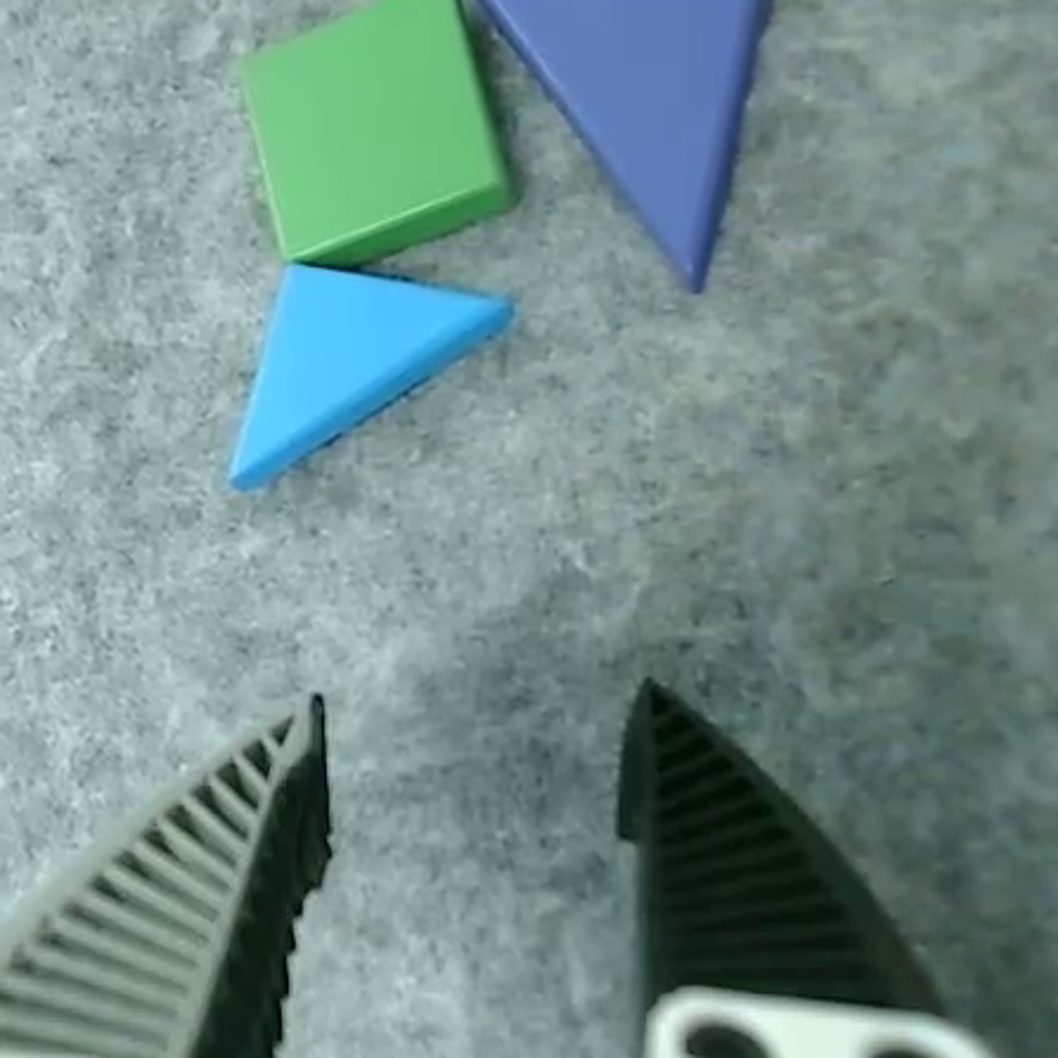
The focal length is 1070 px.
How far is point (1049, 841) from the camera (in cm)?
12.6
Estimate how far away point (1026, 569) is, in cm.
13.1
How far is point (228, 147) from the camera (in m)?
0.168
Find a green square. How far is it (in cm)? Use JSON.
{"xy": [372, 121], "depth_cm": 15.1}
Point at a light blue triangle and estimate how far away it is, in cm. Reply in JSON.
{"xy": [346, 360], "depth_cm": 14.9}
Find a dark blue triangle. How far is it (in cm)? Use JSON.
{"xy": [644, 72], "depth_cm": 14.4}
